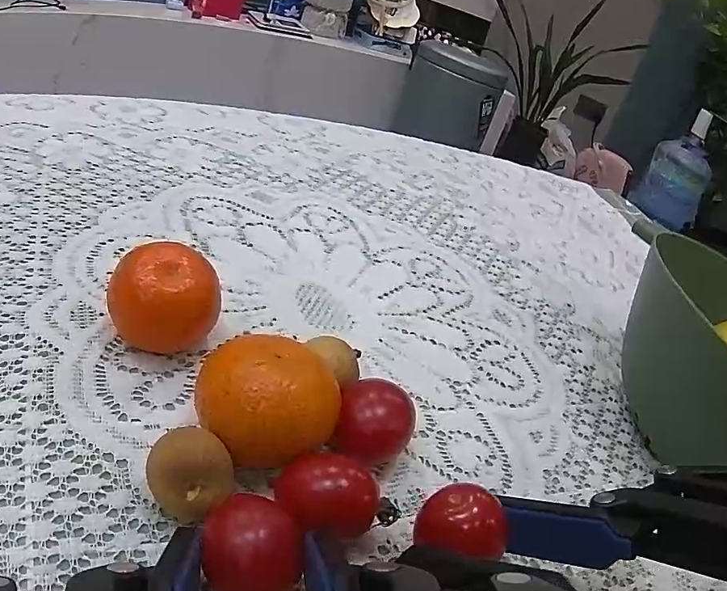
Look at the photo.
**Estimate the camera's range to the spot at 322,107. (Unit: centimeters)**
162.9

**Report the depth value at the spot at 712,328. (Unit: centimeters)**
23.2

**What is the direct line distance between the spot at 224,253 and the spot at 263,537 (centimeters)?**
18.8

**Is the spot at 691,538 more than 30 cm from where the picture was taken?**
no

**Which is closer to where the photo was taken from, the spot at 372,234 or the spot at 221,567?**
spot at 221,567

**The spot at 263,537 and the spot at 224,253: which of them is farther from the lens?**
spot at 224,253

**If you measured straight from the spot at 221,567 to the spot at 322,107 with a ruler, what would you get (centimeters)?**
160.8

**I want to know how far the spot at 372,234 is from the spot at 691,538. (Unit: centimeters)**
26.5

